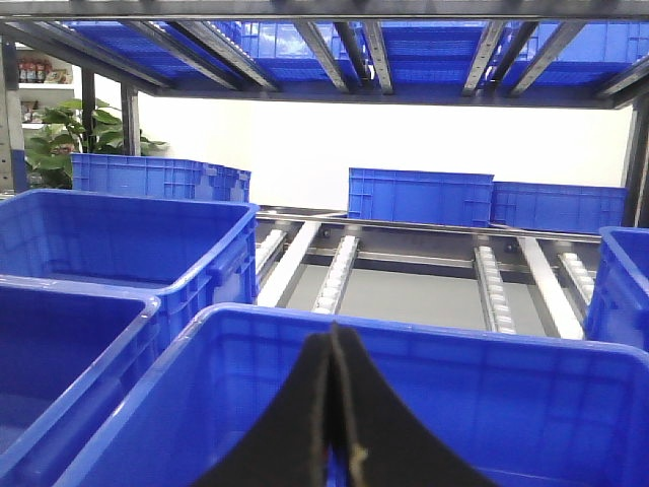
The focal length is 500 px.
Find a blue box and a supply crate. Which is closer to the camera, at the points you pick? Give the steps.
Blue box: pixel (444, 198), depth ≈ 148.1 cm
Supply crate: pixel (537, 411), depth ≈ 48.6 cm
Comparison: 48.6 < 148.1
Closer to the camera: supply crate
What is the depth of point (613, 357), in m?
0.45
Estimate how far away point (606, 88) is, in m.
1.78
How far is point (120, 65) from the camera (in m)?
1.87
